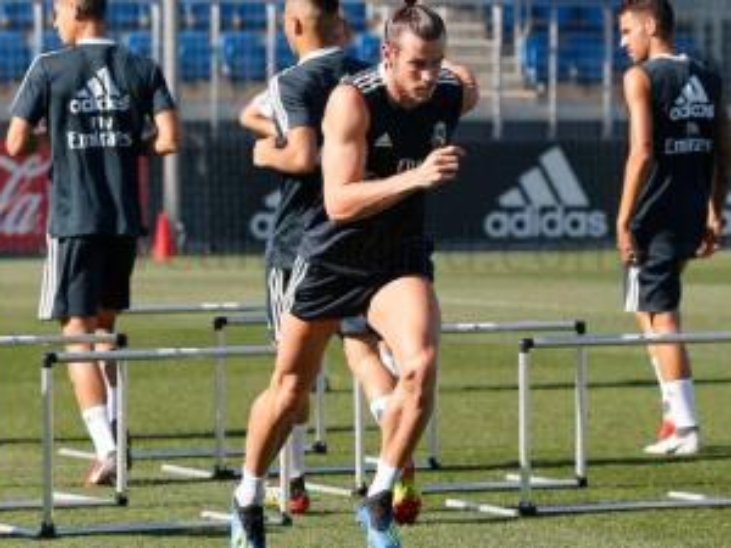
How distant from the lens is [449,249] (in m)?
35.9

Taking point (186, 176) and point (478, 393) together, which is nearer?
point (478, 393)

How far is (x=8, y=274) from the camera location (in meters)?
31.1

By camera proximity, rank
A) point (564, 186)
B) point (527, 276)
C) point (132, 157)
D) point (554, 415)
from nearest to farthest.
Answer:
point (132, 157) < point (554, 415) < point (527, 276) < point (564, 186)

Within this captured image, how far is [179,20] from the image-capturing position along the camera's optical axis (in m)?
35.2

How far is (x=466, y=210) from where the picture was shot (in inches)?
1417

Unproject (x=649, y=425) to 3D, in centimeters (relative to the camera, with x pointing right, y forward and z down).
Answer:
(145, 1582, 77)

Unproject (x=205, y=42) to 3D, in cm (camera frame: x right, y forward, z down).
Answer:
(-193, 3754, -280)

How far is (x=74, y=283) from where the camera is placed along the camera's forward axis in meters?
13.5

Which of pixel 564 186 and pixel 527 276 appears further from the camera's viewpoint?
pixel 564 186

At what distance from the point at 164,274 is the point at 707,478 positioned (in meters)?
18.0

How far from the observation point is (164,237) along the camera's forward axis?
1335 inches

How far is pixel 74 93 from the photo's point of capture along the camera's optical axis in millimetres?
13422

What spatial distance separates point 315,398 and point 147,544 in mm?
3973

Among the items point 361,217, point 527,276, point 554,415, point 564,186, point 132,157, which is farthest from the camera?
point 564,186

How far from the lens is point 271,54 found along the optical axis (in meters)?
35.5

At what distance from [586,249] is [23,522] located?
24757mm

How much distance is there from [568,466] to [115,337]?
9.29ft

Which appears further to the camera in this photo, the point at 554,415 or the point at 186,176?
the point at 186,176

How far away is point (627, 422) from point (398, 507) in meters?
5.30

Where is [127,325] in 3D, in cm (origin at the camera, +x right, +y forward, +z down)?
(-180, 2352, 39)

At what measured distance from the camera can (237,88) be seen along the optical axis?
122 feet

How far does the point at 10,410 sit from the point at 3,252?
1786cm
